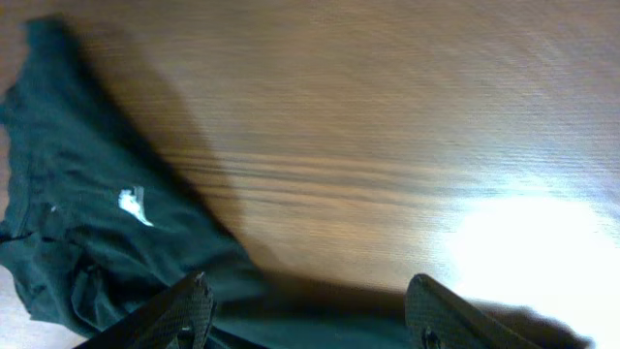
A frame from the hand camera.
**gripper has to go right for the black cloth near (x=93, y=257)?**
no

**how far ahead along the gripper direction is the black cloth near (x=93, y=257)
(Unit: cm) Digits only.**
16

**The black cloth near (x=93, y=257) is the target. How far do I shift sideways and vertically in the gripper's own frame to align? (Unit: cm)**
left: 20; down: 12

